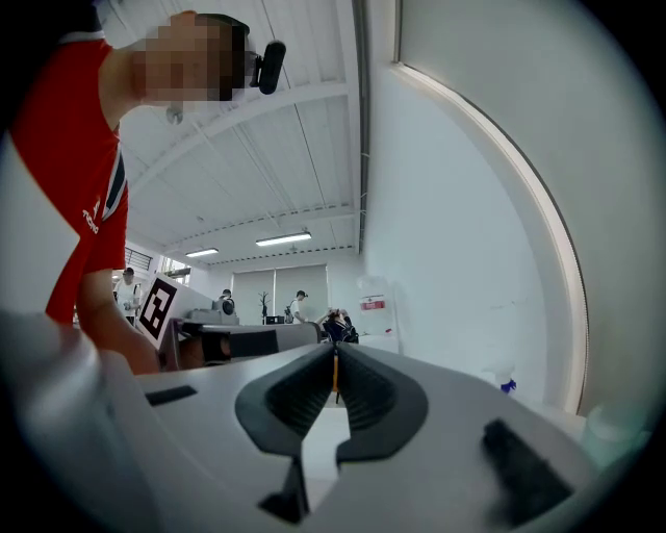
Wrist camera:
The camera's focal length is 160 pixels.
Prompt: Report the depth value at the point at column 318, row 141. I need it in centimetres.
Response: Roughly 159.6 centimetres.

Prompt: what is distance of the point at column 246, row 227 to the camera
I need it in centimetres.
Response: Roughly 302.3 centimetres.

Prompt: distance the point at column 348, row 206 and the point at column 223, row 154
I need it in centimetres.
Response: Roughly 217.1 centimetres.

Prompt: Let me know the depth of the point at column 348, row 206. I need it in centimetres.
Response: Roughly 284.0 centimetres.

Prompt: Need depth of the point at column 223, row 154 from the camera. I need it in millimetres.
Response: Roughly 1524 millimetres.

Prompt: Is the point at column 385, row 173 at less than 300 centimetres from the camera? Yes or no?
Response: Yes.

